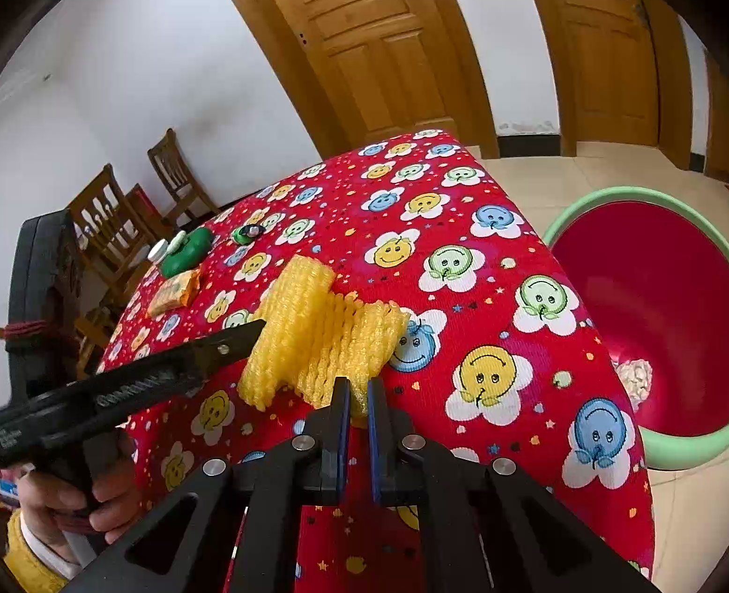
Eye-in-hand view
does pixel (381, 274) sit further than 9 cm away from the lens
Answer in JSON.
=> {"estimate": true}
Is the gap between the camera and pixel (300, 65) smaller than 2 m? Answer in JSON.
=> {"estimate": true}
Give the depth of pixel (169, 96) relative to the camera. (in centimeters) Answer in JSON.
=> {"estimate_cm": 123.1}
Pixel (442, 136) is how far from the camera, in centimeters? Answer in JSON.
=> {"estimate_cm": 30.2}
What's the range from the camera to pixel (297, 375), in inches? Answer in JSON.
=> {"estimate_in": 5.2}
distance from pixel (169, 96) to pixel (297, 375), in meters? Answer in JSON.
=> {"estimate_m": 2.157}
